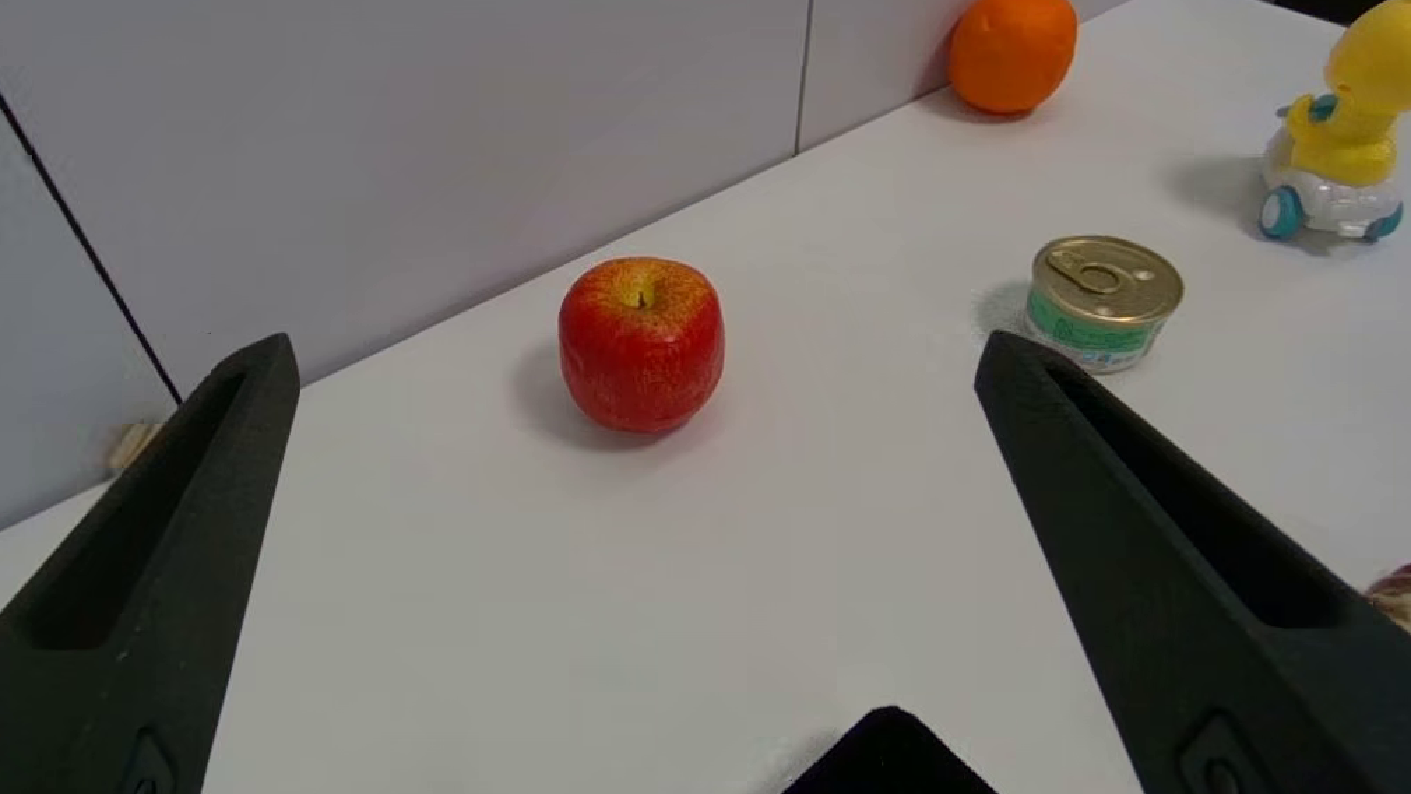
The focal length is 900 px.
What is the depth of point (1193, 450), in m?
0.408
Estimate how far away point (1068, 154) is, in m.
0.572
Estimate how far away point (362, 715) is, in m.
0.359
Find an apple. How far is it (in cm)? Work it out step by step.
Position in the image: (633, 357)
Opposite edges: (641, 256), (641, 435)
Size in the image = 435 - 256 = 179 px
Actual size ≈ 8.5 cm
Depth = focal length · actual size / size in the image = 900 · 8.5 / 179 = 42.7 cm
